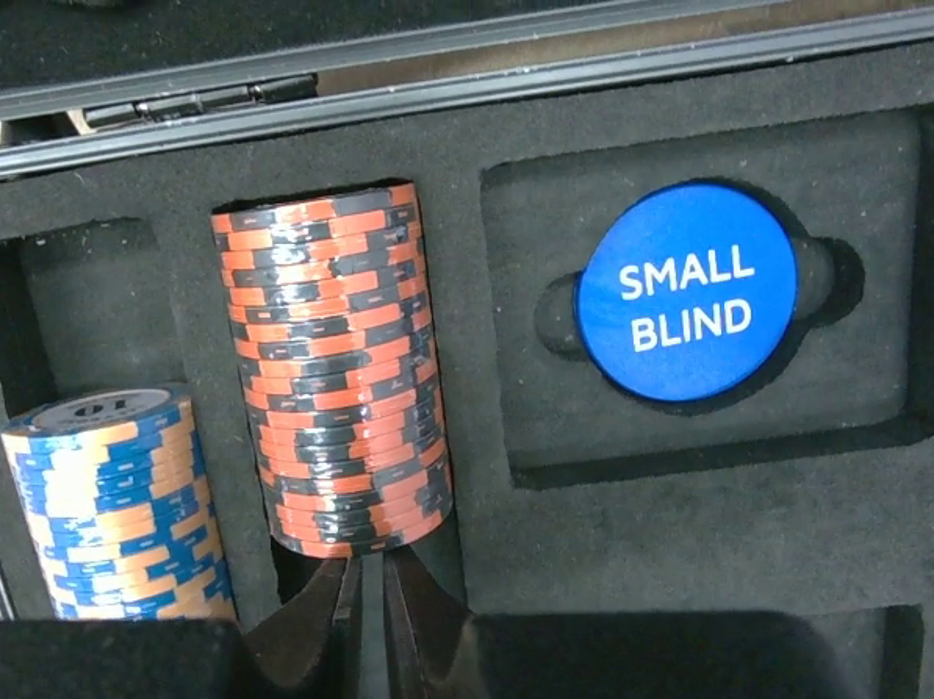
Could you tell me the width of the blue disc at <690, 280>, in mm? 49 millimeters
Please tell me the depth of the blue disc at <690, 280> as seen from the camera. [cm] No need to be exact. 15 centimeters
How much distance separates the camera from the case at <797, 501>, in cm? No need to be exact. 14 centimeters
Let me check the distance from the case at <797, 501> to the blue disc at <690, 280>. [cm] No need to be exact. 5 centimeters
